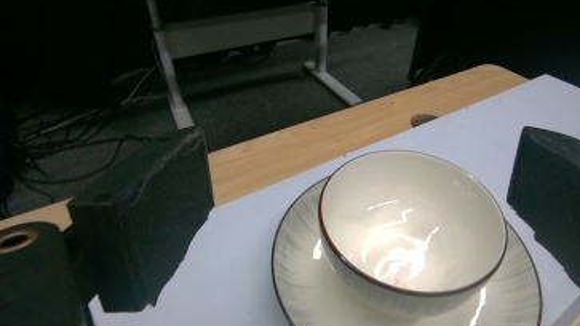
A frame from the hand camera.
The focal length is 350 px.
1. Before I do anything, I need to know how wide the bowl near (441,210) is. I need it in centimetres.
roughly 11.4 cm
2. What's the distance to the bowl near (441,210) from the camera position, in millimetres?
The depth is 252 mm.
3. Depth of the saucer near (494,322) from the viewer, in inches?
About 8.9 in.
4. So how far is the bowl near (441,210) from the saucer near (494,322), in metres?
roughly 0.079 m
